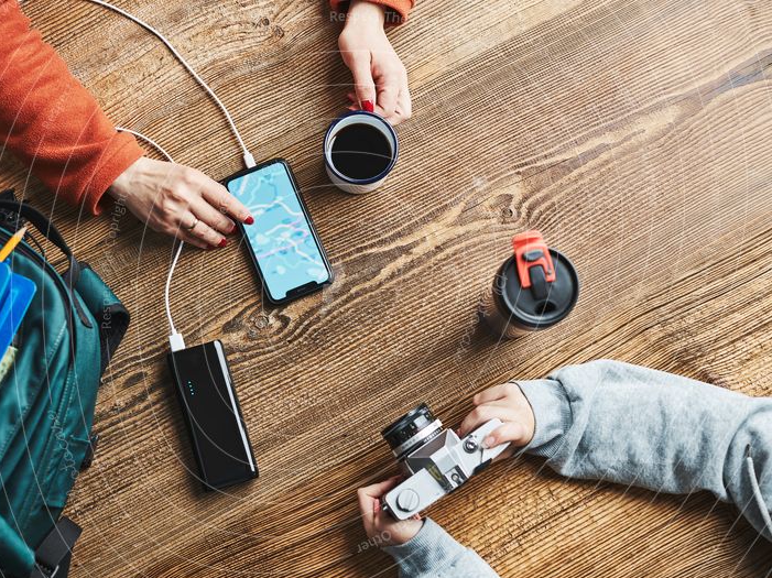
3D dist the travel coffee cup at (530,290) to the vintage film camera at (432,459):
17.8 centimeters
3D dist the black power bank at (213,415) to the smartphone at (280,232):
20.5 centimeters
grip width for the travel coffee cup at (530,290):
9.5 centimeters
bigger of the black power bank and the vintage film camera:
The black power bank
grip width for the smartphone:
7.4 centimeters
